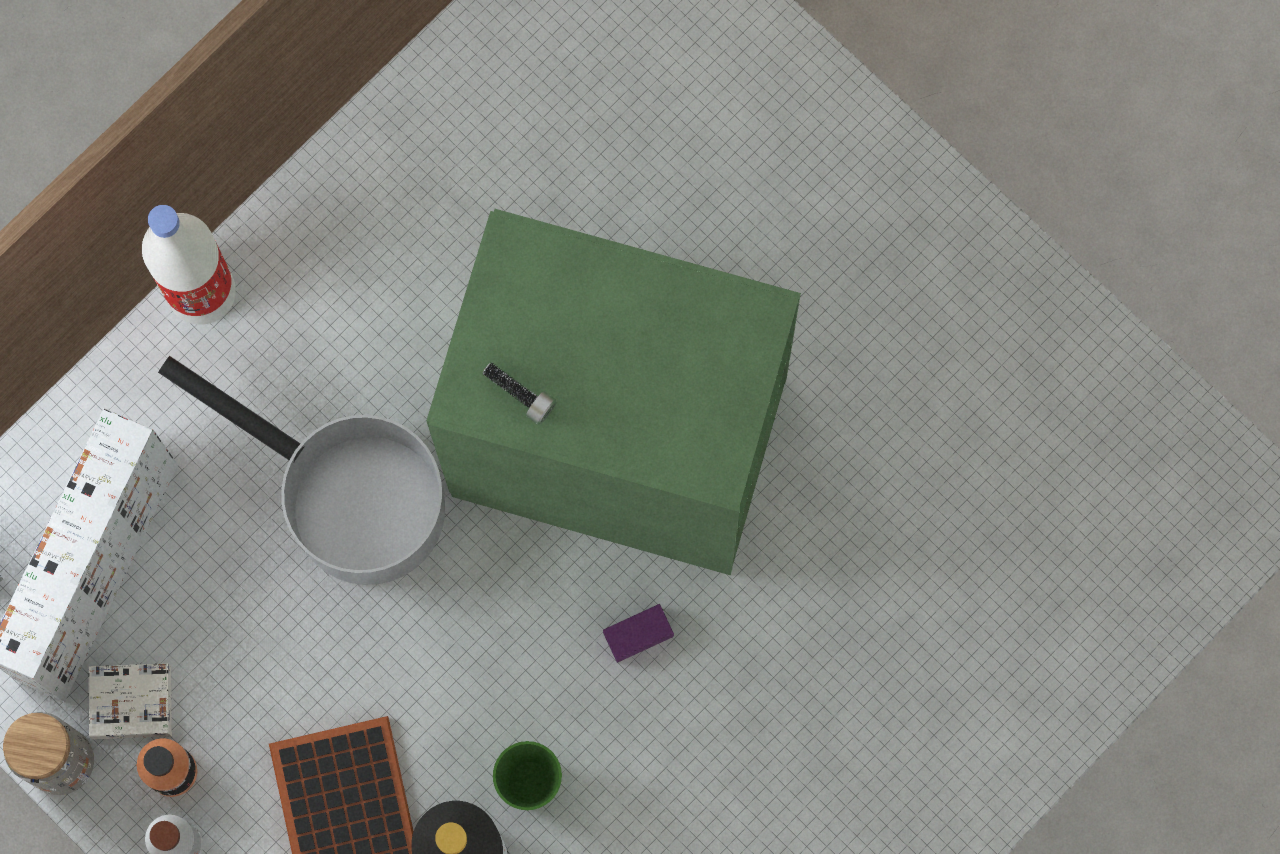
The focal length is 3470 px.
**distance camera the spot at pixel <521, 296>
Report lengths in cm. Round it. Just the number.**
340

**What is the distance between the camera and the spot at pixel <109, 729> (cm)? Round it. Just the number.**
368

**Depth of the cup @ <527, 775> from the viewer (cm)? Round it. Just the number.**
369

